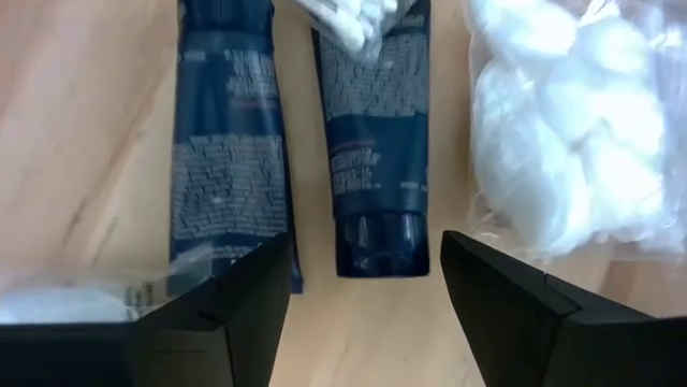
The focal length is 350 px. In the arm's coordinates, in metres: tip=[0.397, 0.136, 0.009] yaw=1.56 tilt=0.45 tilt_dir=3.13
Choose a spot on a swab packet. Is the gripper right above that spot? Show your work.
Swab packet: at (349, 19)
Spot straight below the gripper: (376, 252)
Error right in the picture ≈ -0.008 m
Error up in the picture ≈ 0.073 m
Picture right, in the arm's axes = (cos(yaw), sin(yaw)) = (cos(1.56), sin(1.56)) = (0.011, 1.000)
Picture up, in the arm's axes = (-sin(yaw), cos(yaw)) = (-1.000, 0.011)
Move = error right × picture right + error up × picture up = -0.008 × (0.011, 1.000) + 0.073 × (-1.000, 0.011) = (-0.073, -0.007) m
Goal = tip + move = (0.397, 0.136) + (-0.073, -0.007) = (0.324, 0.129) m
Length of the move = √((-0.073)² + (-0.007)²) = 0.073 m
Lined up (within 0.02 m)? 0.073 ≥ 0.02, so no
